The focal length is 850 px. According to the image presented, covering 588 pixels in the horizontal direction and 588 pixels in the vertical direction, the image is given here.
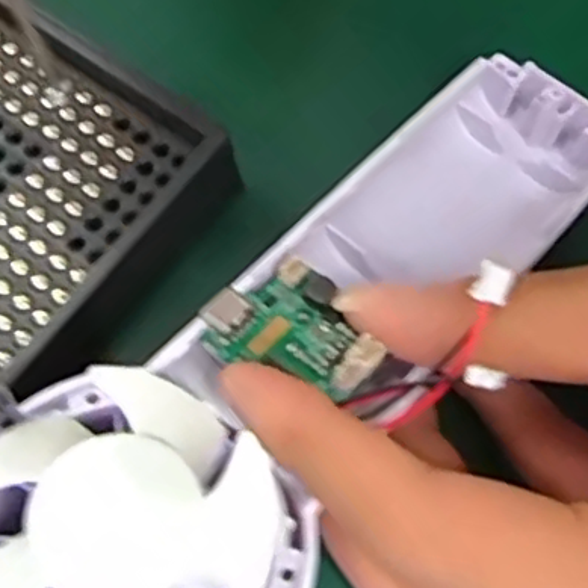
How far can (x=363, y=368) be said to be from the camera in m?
0.161

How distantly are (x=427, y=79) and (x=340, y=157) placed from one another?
0.036m

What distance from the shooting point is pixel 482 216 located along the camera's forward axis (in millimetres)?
198

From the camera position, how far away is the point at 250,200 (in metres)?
0.213

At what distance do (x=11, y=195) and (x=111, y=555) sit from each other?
9.7cm

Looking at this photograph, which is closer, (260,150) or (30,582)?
(30,582)

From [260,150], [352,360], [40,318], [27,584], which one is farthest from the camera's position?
[260,150]

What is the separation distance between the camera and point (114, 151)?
19.9 cm

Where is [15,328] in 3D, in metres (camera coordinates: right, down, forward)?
(-0.059, 0.007, 0.184)

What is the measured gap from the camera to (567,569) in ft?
0.371

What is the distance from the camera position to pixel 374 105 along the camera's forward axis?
23.6 centimetres

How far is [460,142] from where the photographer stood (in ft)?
0.684

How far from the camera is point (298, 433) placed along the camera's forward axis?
0.144 meters

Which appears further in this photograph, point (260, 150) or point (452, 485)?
point (260, 150)

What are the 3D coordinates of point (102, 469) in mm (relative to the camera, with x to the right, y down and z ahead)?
(-30, 28, 136)

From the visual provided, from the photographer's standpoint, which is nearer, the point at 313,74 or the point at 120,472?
the point at 120,472

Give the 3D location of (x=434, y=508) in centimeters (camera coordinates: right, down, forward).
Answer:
(2.1, 3.2, 12.5)

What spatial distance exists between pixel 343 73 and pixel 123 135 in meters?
0.068

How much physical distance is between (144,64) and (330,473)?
12.9 cm

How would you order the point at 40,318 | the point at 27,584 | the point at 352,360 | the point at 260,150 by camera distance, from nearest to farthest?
the point at 27,584, the point at 352,360, the point at 40,318, the point at 260,150

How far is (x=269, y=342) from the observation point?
0.552 feet

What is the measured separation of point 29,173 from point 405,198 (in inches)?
3.44

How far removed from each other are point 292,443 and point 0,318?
0.078 meters
